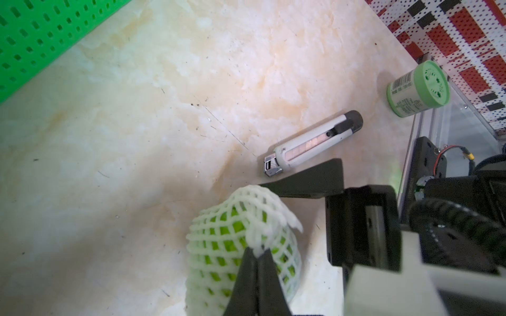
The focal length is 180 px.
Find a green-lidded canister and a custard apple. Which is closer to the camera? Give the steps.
Green-lidded canister: at (417, 89), depth: about 25.7 cm
Custard apple: at (233, 240), depth: about 9.3 cm
Compare the depths: 9.3 < 25.7
Closer to the camera: custard apple
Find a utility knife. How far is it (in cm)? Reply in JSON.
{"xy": [312, 141], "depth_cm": 20.7}
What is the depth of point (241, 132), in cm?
18.6
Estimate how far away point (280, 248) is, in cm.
9.6
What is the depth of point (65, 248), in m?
0.12
